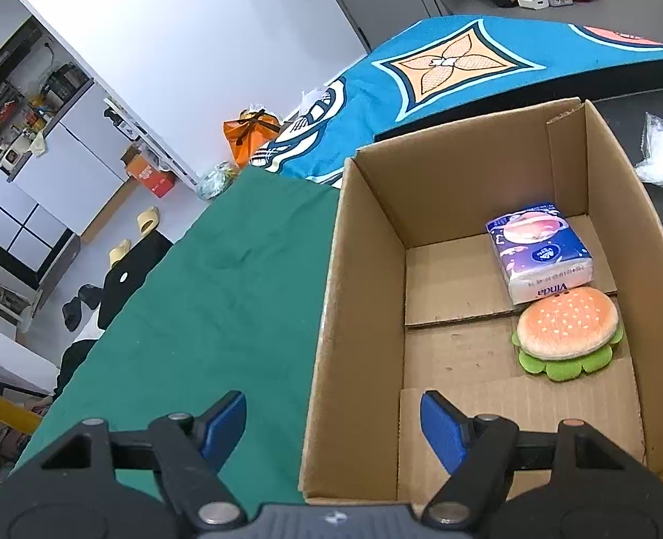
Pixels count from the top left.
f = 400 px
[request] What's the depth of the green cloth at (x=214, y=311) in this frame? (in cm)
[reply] 38.9
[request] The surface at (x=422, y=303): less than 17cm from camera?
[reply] no
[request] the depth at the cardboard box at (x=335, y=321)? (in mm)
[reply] 168
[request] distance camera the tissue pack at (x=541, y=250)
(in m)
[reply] 0.190
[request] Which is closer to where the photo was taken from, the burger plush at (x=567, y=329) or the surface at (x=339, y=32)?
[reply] burger plush at (x=567, y=329)
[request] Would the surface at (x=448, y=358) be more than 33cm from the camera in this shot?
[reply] no
